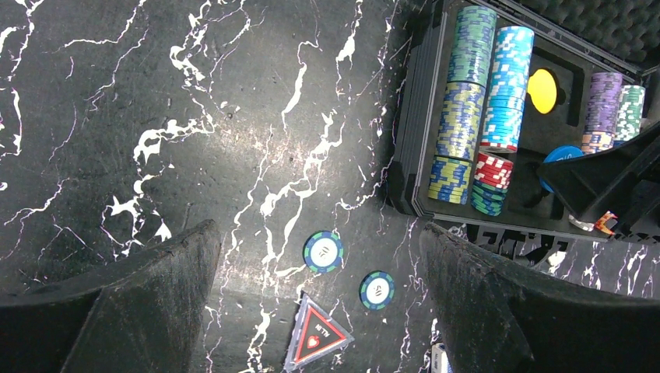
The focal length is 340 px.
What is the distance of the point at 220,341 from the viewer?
11.35 inches

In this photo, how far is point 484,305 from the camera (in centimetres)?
9.1

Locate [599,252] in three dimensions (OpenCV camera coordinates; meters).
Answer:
(0.418, 0.095, 0.504)

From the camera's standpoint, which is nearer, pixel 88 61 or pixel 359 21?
pixel 88 61

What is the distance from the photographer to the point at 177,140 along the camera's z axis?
0.264 m

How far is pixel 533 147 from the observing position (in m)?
0.349

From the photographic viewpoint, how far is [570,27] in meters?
0.367

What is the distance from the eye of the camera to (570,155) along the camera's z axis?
33.5 centimetres

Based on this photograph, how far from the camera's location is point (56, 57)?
9.04 inches

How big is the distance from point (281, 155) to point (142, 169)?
0.111 m

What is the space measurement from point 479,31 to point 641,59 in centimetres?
29.4

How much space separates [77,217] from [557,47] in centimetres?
47.8

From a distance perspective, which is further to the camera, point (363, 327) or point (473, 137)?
point (363, 327)

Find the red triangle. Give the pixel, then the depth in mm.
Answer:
(315, 336), 313 mm

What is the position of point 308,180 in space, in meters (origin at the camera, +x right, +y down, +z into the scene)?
(-0.014, -0.008, 0.310)

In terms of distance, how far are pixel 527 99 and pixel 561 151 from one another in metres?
0.065

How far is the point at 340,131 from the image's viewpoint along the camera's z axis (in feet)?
1.045

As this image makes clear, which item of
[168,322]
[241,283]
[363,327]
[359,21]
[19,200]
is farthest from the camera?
[363,327]
